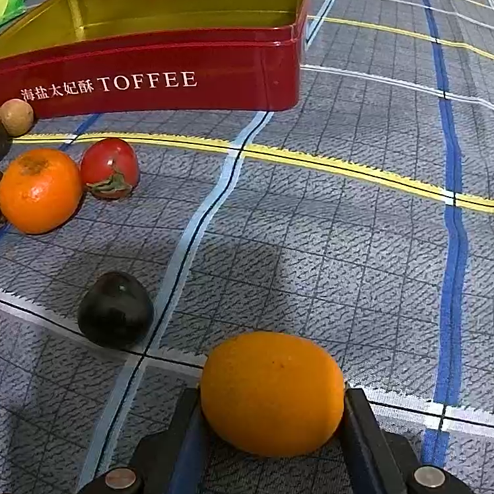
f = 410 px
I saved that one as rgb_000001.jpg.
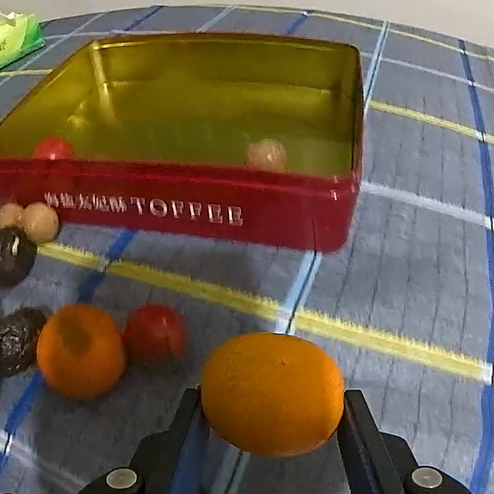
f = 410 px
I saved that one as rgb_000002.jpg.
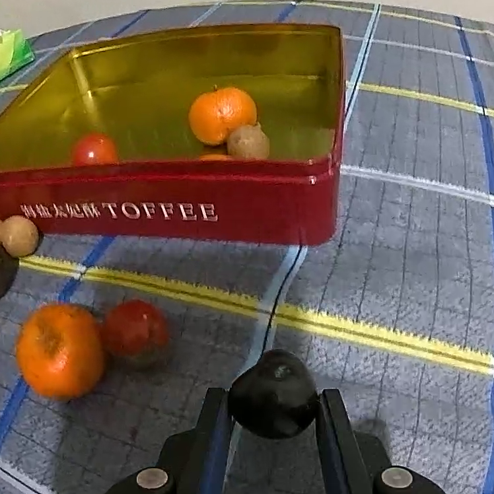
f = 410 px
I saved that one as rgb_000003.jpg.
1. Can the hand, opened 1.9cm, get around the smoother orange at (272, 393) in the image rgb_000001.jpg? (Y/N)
N
